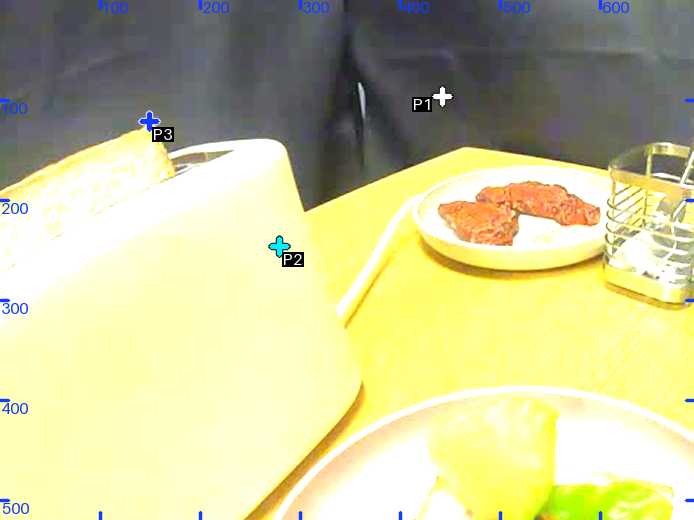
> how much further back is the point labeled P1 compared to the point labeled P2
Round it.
57 cm
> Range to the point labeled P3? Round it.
75 cm
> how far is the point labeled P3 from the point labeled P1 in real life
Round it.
51 cm
